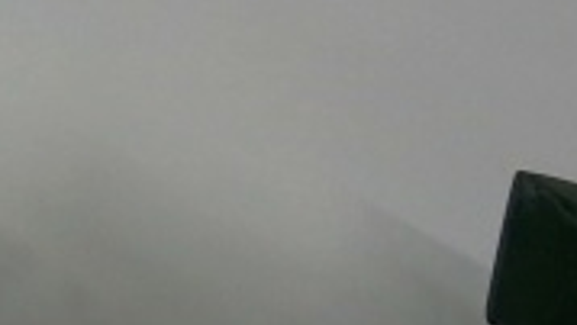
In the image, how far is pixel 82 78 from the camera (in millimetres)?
159

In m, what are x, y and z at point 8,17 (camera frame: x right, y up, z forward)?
(-0.069, 0.036, 0.164)

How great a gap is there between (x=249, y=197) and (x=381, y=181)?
1.22 inches

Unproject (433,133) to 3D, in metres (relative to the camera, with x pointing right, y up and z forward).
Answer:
(0.033, 0.007, 0.175)

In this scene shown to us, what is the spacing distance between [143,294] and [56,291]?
1.7cm

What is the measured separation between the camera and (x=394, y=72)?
0.18 meters

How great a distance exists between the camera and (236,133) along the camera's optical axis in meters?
0.16

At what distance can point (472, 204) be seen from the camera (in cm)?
16.6

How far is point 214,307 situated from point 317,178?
0.04 metres

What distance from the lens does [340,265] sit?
0.486 feet

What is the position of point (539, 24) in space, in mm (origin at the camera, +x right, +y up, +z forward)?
(67, 38, 208)

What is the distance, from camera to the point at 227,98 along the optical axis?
16.6cm

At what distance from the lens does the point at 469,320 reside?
14.8 cm

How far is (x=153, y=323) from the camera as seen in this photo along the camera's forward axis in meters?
0.13

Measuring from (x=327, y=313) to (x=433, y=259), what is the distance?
0.092ft

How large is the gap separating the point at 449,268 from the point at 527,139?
0.145ft

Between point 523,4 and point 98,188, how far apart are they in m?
0.13

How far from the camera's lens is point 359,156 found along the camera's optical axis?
166 mm
